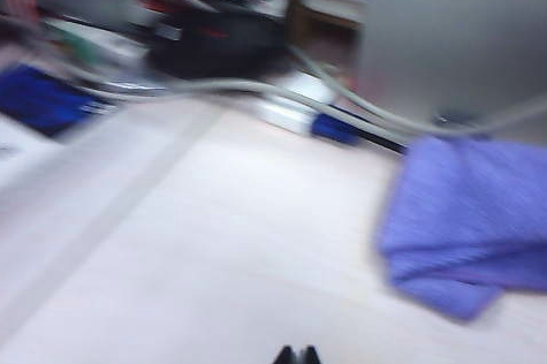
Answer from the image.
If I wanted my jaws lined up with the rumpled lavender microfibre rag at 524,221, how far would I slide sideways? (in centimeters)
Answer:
10.5 cm right
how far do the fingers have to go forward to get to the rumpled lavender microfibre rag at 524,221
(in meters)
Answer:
~0.169 m
